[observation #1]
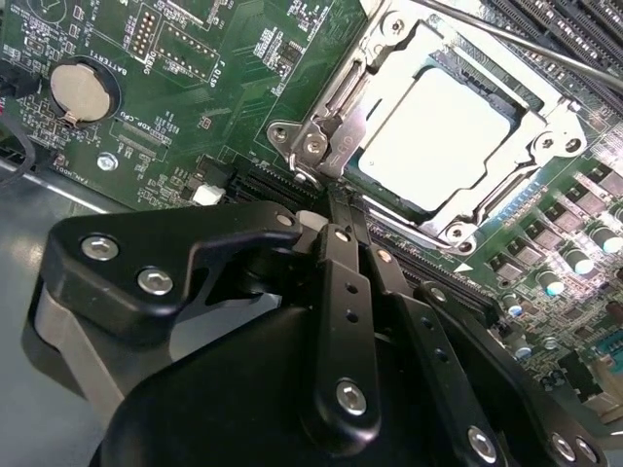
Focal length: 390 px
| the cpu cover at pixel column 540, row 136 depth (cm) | 13.5 |
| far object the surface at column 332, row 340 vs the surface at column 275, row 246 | surface at column 275, row 246 |
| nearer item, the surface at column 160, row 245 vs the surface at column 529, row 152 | surface at column 160, row 245 |
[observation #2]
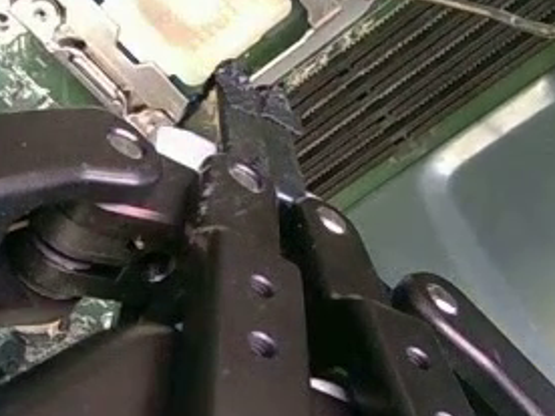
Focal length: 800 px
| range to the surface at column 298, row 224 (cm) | 12.5 |
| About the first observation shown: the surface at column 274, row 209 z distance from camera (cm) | 11.4 |
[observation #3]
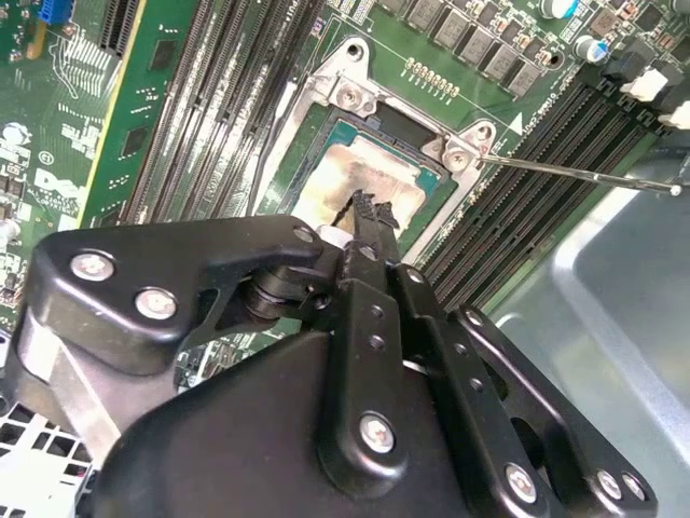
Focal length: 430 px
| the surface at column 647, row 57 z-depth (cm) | 14.1 |
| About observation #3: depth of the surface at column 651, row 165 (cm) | 16.6 |
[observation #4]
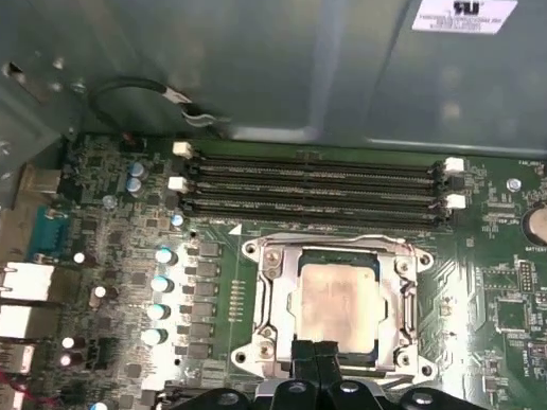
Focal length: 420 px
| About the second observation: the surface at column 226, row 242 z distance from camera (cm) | 9.8 |
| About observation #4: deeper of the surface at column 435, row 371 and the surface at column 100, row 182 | surface at column 100, row 182 |
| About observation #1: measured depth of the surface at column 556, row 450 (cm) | 7.5 |
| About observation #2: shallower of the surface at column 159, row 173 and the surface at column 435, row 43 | surface at column 159, row 173 |
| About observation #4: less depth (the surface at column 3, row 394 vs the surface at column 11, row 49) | surface at column 11, row 49 |
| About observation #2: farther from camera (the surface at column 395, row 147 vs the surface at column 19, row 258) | surface at column 395, row 147 |
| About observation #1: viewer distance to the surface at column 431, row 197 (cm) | 14.8 |
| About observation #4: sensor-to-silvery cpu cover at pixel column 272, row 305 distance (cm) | 21.6 |
